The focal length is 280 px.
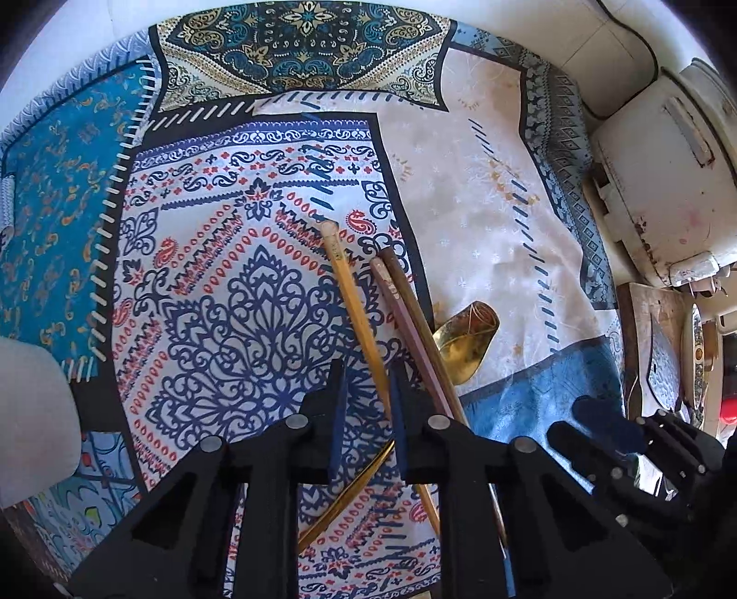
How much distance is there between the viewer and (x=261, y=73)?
15.9 cm

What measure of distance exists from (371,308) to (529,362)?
11.3cm

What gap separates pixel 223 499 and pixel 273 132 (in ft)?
0.607

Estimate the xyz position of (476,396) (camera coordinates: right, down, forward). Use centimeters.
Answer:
(6.1, 5.6, 14.6)

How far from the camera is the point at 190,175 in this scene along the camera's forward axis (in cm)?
12.9

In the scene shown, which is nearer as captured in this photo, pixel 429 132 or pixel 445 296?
pixel 445 296

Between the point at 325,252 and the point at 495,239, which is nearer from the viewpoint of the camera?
the point at 325,252

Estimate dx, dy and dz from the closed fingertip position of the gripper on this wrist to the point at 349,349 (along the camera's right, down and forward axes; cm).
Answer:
(-0.9, -1.0, 0.3)

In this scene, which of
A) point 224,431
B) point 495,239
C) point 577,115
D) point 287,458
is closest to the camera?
point 287,458

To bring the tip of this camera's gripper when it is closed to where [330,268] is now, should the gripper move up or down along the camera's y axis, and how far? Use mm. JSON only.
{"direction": "up", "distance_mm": 49}

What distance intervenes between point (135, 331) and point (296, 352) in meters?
0.086

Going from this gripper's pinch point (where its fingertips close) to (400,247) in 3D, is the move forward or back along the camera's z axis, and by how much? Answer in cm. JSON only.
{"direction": "forward", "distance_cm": 1.9}

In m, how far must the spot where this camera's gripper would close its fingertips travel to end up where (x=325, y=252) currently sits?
0.062

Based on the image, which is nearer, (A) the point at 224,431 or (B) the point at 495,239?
(A) the point at 224,431

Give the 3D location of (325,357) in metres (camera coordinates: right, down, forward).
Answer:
(-0.021, 0.028, 0.130)

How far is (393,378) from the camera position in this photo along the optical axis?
0.349ft

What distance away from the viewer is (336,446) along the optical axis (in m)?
0.075

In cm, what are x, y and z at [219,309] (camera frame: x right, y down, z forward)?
(-7.1, 0.6, 12.1)

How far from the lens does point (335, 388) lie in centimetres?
9.5

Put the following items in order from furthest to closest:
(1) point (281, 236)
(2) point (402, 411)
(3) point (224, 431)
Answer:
(1) point (281, 236)
(3) point (224, 431)
(2) point (402, 411)

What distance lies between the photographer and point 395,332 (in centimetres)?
13.9

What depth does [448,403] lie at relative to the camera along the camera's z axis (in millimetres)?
128

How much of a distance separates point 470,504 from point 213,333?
0.122 m

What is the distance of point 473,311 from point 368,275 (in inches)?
2.26

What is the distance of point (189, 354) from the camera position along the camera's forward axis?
0.369ft

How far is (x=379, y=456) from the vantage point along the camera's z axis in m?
0.124

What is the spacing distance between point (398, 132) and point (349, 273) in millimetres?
112
